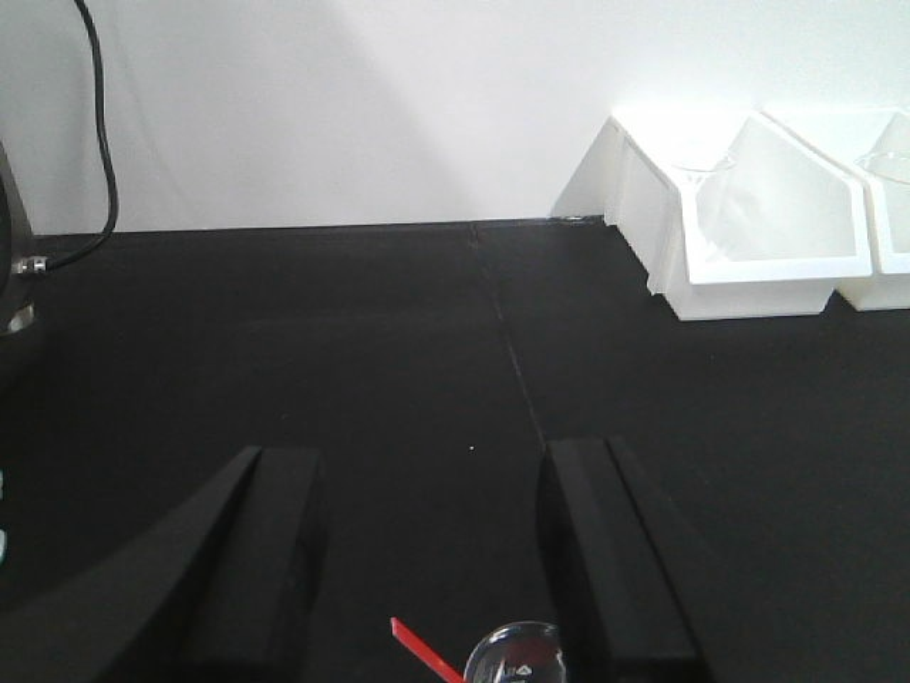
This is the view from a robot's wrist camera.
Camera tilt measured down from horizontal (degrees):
37°
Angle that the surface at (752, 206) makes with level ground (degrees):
74°
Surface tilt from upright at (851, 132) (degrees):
15°
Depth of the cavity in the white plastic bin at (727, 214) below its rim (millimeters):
107mm
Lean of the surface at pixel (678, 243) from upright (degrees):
4°
